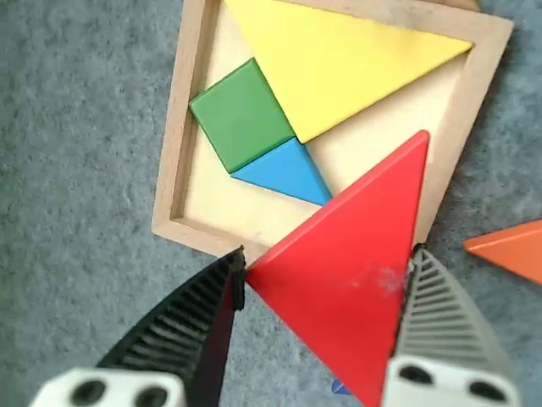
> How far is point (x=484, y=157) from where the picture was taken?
Roughly 15 cm
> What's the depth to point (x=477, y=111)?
Roughly 14 cm
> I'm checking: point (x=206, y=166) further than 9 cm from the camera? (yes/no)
Yes
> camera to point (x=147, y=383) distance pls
Roughly 7 cm
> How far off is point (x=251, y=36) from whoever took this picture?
Roughly 15 cm
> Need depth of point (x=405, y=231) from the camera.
Roughly 11 cm
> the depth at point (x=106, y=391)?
Roughly 7 cm
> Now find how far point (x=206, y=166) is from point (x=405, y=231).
Roughly 10 cm
